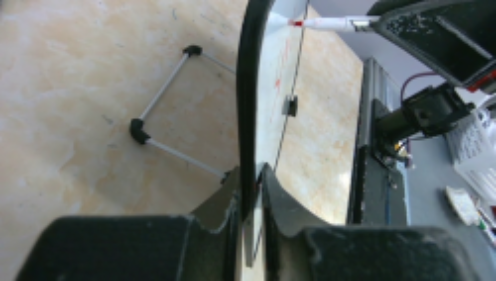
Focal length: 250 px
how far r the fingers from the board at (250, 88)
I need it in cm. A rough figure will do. Around 8 cm
